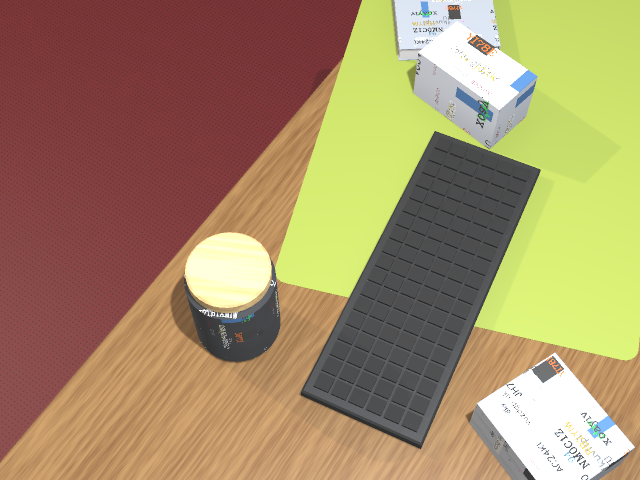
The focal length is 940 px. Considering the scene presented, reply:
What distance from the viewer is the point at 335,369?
94.3cm

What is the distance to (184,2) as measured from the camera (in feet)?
7.92

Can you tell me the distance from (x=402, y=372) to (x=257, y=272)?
186 millimetres

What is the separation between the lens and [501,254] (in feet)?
3.32

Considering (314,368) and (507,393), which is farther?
(314,368)

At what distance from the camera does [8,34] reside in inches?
92.98

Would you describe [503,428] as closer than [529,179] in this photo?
Yes

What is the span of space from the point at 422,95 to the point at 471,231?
20.1 cm

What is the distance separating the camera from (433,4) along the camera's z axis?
119.1 cm

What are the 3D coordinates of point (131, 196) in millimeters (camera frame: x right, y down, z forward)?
(-423, -98, 2111)

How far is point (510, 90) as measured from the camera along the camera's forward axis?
1.05m

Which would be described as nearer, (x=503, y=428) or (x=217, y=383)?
(x=503, y=428)

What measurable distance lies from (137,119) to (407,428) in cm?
148.2

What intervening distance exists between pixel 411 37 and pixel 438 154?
177 mm

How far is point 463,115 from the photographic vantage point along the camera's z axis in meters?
1.09

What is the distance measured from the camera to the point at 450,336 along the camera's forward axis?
0.96m

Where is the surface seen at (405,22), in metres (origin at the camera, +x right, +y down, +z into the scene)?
(0.107, -0.272, 1.175)
